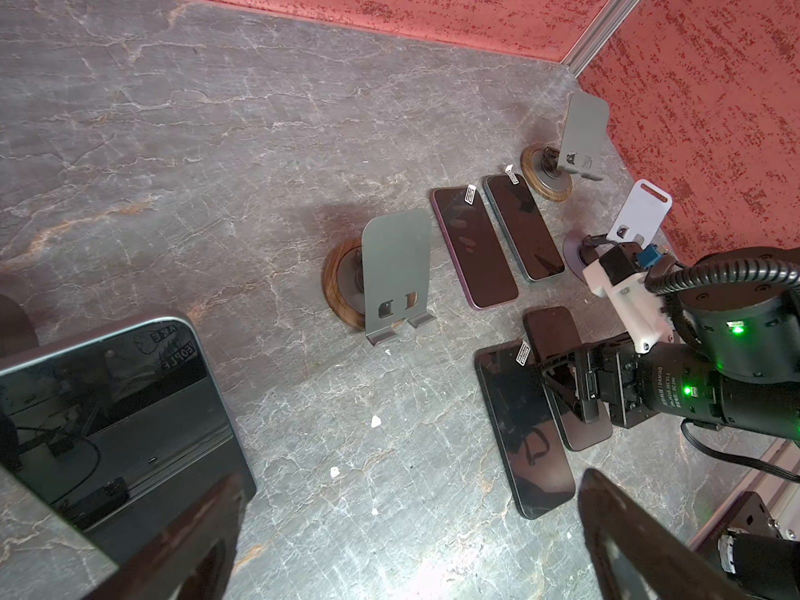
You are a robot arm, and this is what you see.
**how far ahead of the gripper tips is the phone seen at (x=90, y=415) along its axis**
Still 40 millimeters.

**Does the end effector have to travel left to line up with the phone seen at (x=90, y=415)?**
Yes.

